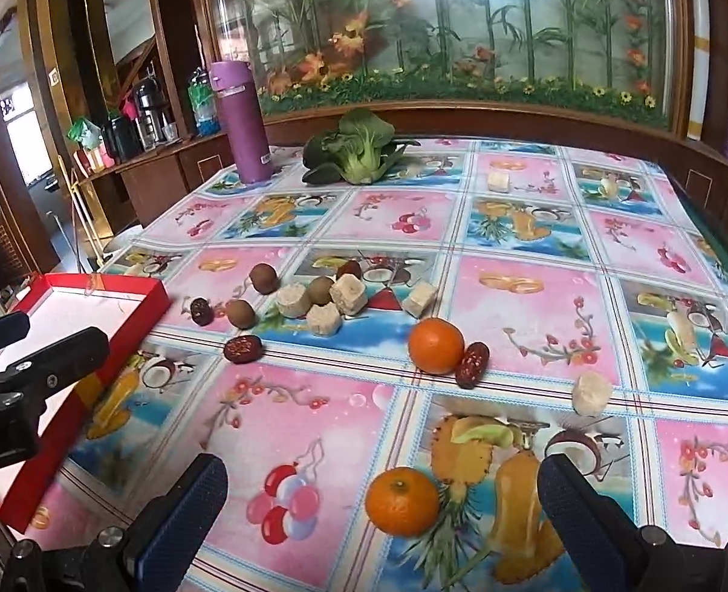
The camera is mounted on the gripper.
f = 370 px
Can you tell if pixel <513, 155> is more than 90 centimeters away from the camera? (Y/N) N
Measure how much further back pixel <289, 169> is relative to pixel <242, 305>. Answer in centimetres. Tell me briefly. Estimated 34.2 centimeters.
Estimate depth: the round orange tangerine @ <403, 502>. Answer in centimetres. Tell me briefly. About 13.6 centimeters.
Pixel <634, 490> is how far from the camera (centimetres)? Tell me briefly. Looks like 13.6 centimeters.
Estimate the distance that separates pixel <327, 168> and the round orange tangerine @ <403, 502>. Answer in centimetres. Tell me briefly. Around 45.1 centimeters, point to point.
So how far away from us is pixel <667, 205> in this picture (centimetres)? Answer in a sentence. I'd estimate 38.8 centimeters.
